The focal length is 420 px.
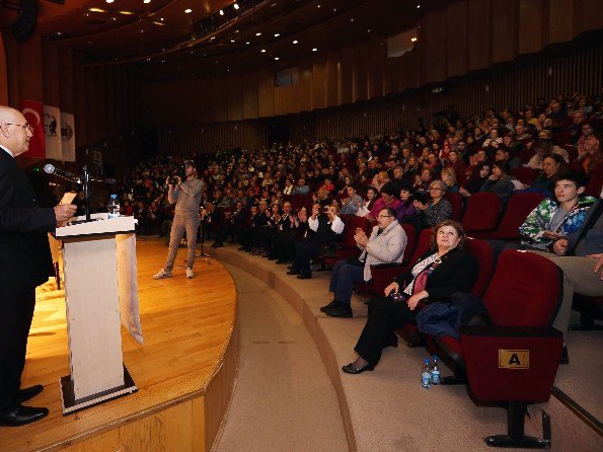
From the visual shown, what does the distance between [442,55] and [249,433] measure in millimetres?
8746

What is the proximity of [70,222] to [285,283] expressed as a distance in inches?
114

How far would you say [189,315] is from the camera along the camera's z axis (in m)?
2.85

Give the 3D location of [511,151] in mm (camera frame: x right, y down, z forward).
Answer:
(2350, -836, 4822)

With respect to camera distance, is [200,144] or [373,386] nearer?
[373,386]

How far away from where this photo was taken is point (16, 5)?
23.3 ft

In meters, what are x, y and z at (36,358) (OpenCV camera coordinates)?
(-1.36, 0.68, 2.12)

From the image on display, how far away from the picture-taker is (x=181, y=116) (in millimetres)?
14535

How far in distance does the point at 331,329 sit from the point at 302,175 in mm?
5344

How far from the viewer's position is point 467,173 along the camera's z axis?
15.6ft

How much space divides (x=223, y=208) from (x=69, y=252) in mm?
6414

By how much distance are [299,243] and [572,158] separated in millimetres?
2820

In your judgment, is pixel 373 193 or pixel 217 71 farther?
pixel 217 71

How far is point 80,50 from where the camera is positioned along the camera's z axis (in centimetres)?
1032

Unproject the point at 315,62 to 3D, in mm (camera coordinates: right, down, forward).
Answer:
(387, -4547, 11762)

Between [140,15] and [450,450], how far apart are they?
32.3 ft

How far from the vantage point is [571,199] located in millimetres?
2430

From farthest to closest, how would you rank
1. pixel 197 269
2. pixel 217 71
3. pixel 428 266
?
pixel 217 71 > pixel 197 269 > pixel 428 266

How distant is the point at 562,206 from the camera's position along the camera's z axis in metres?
2.48

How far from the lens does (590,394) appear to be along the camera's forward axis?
1519 mm

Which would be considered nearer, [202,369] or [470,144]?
[202,369]

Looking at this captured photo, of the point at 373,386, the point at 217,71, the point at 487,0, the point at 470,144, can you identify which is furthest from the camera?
the point at 217,71

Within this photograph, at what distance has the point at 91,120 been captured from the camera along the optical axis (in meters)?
11.1
